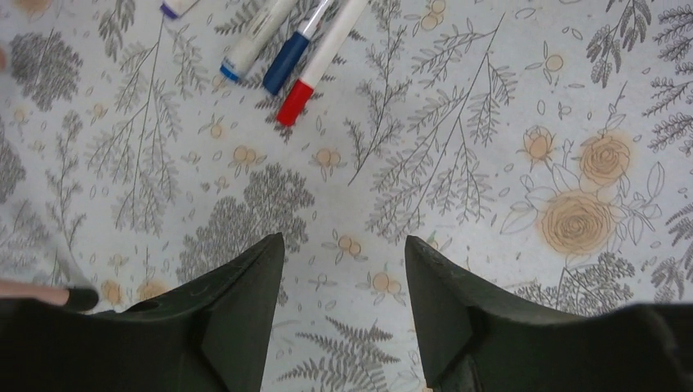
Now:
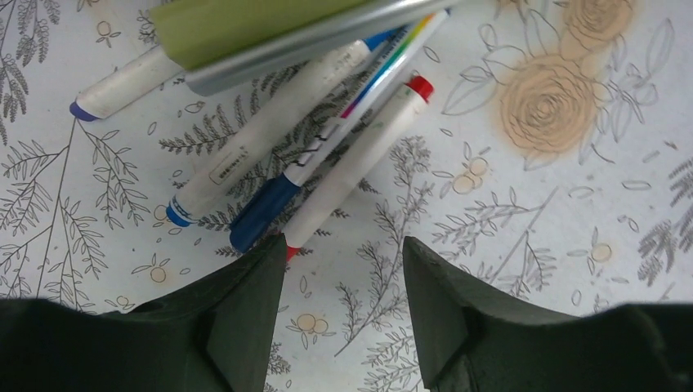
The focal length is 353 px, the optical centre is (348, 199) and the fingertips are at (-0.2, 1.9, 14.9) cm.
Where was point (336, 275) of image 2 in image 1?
[342, 112]
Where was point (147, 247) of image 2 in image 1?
[208, 109]
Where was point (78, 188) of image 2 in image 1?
[163, 71]
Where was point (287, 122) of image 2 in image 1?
out of view
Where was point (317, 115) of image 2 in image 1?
out of view
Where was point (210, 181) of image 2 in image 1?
[247, 40]
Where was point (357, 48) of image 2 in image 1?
out of view
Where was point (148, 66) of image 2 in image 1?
out of view
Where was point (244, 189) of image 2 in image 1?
[272, 53]
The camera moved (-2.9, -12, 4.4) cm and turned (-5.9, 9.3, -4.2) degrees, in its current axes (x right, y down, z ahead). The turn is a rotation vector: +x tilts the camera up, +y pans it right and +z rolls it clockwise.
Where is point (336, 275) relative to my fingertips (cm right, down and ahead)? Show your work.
Same point in image 1: (342, 112)
Lens distortion: small
Corrected for the turn = (342, 112) rotated by (5.9, -9.3, 4.2) degrees = (291, 68)
Disparity in y = 68 − 275 = -207 px
Pixels from centre = 68 − 199 = -131 px
Depth = (focal length × move down − pixels from centre × move ahead) ÷ disparity = (353 × (-12) − (-131) × 4.4) ÷ (-207) = (-4236 − (-576.4)) ÷ (-207) = -3659.6 ÷ (-207) = 17.7 cm
Right of the camera = (x − centre x) × depth ÷ focal length = (336 − 348) × 17.7 ÷ 353 = -0.6 cm
Down from the camera = (y − centre y) × depth ÷ focal length = (275 − 199) × 17.7 ÷ 353 = 3.8 cm
Offset = (right, down, depth) − fingertips = (-0.6, 3.8, 17.7) − (-0.2, 1.9, 14.9) = (-0.4, 1.9, 2.8) cm
Would the fingertips close on that exact spot? no
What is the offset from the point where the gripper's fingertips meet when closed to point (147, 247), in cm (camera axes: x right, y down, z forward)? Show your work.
Same point in image 1: (208, 109)
Lens distortion: small
Corrected for the turn = (208, 109) rotated by (5.9, -9.3, 4.2) degrees = (139, 46)
Disparity in y = 46 − 247 = -201 px
Pixels from centre = 46 − 199 = -153 px
Depth = (focal length × move down − pixels from centre × move ahead) ÷ disparity = (353 × (-12) − (-153) × 4.4) ÷ (-201) = (-4236 − (-673.2)) ÷ (-201) = -3562.8 ÷ (-201) = 17.7 cm
Right of the camera = (x − centre x) × depth ÷ focal length = (147 − 348) × 17.7 ÷ 353 = -10.1 cm
Down from the camera = (y − centre y) × depth ÷ focal length = (247 − 199) × 17.7 ÷ 353 = 2.4 cm
Offset = (right, down, depth) − fingertips = (-10.1, 2.4, 17.7) − (-0.2, 1.9, 14.9) = (-9.9, 0.5, 2.8) cm
Would the fingertips close on that exact spot? no
